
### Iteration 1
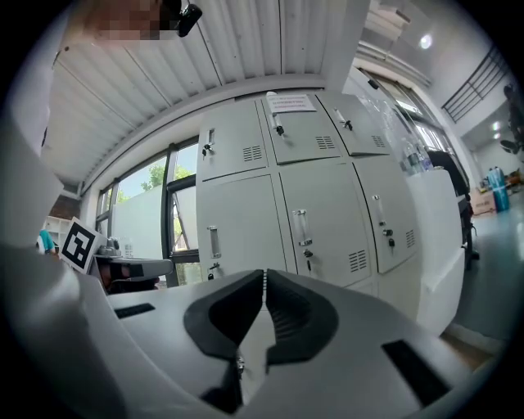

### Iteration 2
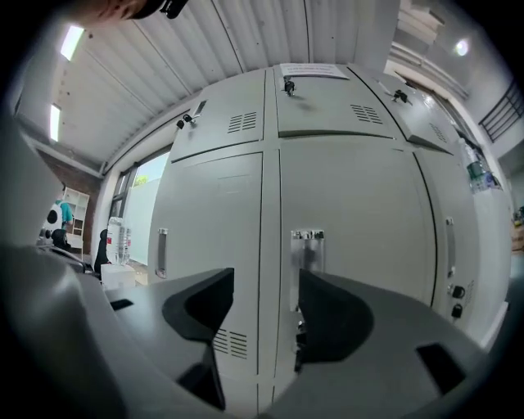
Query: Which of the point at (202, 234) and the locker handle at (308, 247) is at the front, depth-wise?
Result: The locker handle at (308, 247).
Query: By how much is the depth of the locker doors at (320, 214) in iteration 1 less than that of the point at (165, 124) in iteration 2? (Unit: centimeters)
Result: 89.8 cm.
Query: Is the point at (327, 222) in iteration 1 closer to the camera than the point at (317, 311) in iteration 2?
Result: No.
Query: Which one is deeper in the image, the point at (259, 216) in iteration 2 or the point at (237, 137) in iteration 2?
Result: The point at (237, 137) in iteration 2.
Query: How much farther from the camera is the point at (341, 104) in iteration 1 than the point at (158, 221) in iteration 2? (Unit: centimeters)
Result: 21.8 cm.
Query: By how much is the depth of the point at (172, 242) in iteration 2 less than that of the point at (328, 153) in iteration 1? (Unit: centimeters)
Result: 20.0 cm.
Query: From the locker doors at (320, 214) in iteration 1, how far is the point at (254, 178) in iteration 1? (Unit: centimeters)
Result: Approx. 24.9 cm.
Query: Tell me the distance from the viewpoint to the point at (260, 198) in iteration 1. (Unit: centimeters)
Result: Approx. 40.7 cm.
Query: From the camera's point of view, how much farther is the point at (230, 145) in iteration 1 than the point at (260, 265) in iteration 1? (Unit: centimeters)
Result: Approx. 10.0 cm.
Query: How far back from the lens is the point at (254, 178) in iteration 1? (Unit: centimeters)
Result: Approx. 42.3 cm.
